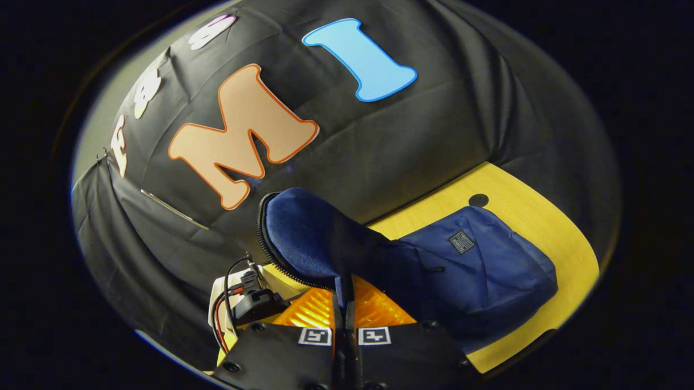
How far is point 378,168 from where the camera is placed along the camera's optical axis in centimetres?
46.2

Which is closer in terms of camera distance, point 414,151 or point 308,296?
point 308,296

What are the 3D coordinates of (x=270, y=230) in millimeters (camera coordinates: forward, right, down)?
(111, -51, 26)

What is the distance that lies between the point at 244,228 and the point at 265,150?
338 mm

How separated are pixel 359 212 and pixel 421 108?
372 mm

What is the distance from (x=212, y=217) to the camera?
525 mm

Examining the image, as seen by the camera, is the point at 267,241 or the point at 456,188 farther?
the point at 456,188

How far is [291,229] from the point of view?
115mm

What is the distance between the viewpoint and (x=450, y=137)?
1.352ft

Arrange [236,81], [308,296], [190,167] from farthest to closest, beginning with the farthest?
[190,167]
[236,81]
[308,296]

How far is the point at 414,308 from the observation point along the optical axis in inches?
8.74

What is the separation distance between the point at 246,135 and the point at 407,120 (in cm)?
39.0

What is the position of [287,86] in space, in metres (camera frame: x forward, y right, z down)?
(0.335, -0.135, -0.284)

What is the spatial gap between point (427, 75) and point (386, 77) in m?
0.106

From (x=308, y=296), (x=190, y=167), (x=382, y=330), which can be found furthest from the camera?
(x=190, y=167)

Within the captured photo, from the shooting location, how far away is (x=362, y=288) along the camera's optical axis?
0.361ft

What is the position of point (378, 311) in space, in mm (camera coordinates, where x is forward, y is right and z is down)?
(83, 18, 74)

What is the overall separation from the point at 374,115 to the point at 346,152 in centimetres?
12.4

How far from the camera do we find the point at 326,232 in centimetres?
13.5

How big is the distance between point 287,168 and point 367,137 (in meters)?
0.215

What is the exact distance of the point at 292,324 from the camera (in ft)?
0.229

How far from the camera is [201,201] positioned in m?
0.479

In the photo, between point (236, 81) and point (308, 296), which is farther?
point (236, 81)
